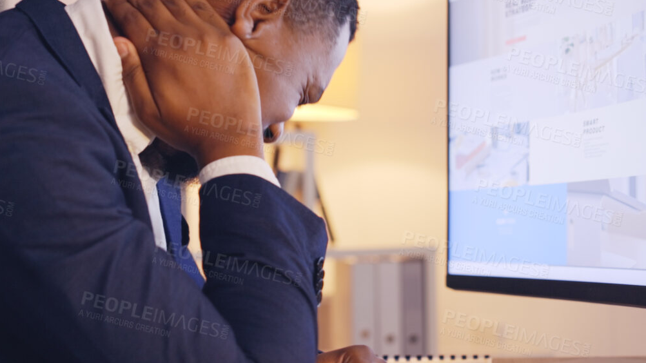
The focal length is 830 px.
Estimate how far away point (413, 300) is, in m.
2.76
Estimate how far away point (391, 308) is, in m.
2.74
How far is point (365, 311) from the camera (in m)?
2.73
